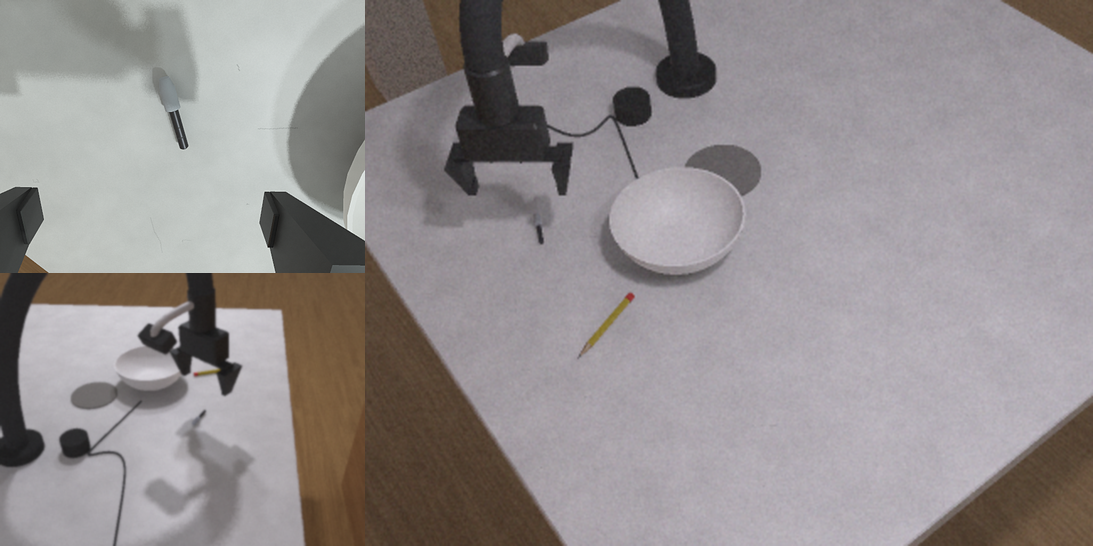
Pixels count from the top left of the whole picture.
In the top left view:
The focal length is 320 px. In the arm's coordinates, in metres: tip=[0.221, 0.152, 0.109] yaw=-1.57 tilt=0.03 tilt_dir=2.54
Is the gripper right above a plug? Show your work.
Plug: at (173, 108)
Going straight down, the gripper lands at: (163, 126)
Offset right in the picture: about 0.006 m
Offset up in the picture: about 0.017 m
Picture right, in the arm's axes = (cos(yaw), sin(yaw)) = (cos(-1.57), sin(-1.57)) = (0.001, -1.000)
Picture up, in the arm's axes = (-sin(yaw), cos(yaw)) = (1.000, 0.001)
Move = offset right * picture right + offset up * picture up = 0.006 * (0.001, -1.000) + 0.017 * (1.000, 0.001) = (0.017, -0.006) m
Target = tip + move = (0.221, 0.152) + (0.017, -0.006) = (0.238, 0.146) m
Distance to move = sqrt(0.017^2 + (-0.006)^2) = 0.018 m
Lined up (within 0.02 m)? 0.018 < 0.02, so yes
